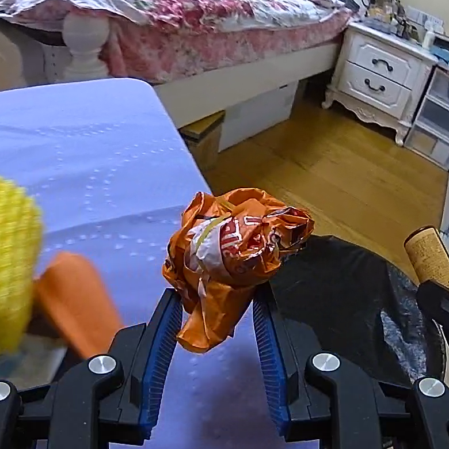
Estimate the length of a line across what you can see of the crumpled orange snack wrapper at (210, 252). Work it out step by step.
True span ≈ 3.0 cm
Opposite edges: (180, 228), (255, 288)
Apparent span = √((255 − 180)² + (288 − 228)²) = 96 px
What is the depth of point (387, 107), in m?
1.732
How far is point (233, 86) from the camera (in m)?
1.162
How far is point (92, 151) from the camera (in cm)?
27.9
